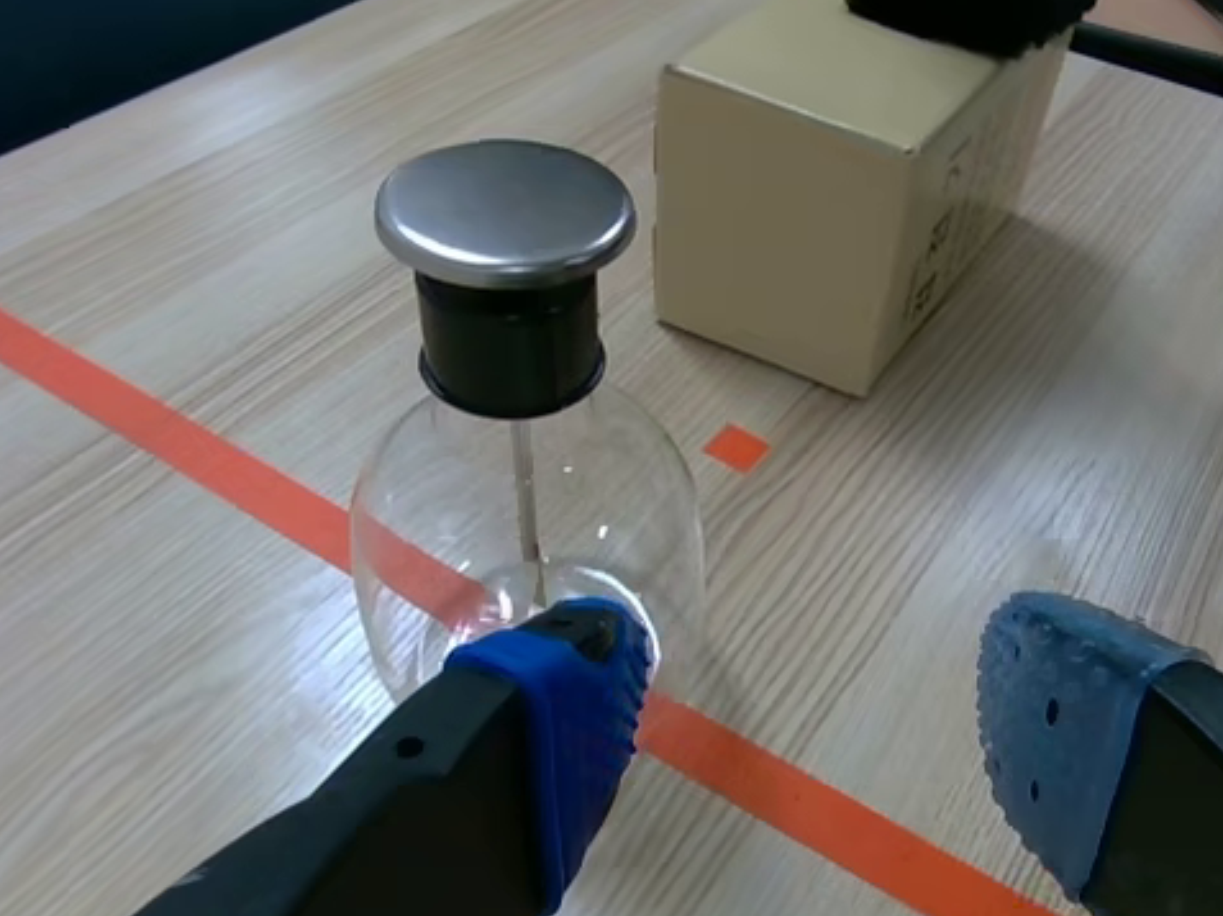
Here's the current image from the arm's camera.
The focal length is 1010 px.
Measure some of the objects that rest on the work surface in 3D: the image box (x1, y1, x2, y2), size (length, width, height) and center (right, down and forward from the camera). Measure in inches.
- glass jar: [351, 141, 703, 700], [3.4, 2.0, 6.0], [-0.9, 0.5, 9.9] in

